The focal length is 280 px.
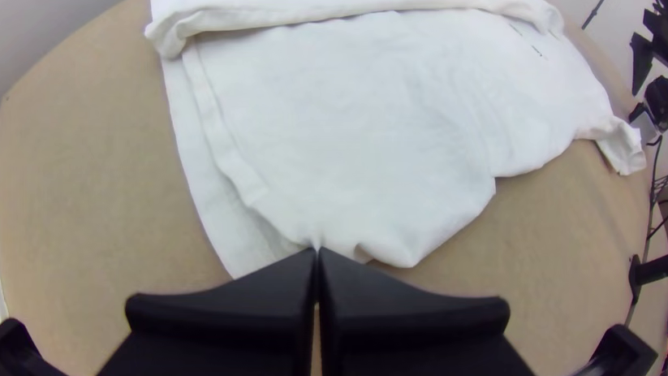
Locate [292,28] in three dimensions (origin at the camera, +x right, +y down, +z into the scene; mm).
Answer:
(-37, -152, 233)

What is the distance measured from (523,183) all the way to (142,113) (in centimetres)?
32.9

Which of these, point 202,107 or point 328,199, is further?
point 202,107

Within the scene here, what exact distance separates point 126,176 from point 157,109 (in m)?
0.063

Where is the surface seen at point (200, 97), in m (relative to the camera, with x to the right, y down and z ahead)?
(-0.105, -0.072, 0.197)

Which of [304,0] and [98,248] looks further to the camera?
[304,0]

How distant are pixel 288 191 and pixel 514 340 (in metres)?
0.197

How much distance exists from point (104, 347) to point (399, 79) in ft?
1.010

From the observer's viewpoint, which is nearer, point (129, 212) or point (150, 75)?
point (129, 212)

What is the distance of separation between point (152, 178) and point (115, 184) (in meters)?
0.035

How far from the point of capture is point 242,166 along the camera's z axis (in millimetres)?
175

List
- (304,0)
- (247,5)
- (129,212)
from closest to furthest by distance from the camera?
(129,212) → (247,5) → (304,0)

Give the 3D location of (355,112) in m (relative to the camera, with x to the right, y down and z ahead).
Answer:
(0.016, -0.055, 0.200)

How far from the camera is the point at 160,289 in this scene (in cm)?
14.1

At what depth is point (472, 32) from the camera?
278 millimetres

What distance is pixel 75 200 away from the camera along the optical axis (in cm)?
15.1

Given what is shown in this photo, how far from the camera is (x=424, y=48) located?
24.0 cm

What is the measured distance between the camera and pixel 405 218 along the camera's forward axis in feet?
0.513

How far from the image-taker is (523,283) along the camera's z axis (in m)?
0.169

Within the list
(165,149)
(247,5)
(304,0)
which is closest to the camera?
(165,149)

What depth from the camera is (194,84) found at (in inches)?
7.92

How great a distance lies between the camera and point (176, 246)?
0.503 ft

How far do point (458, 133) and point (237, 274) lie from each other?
184 millimetres
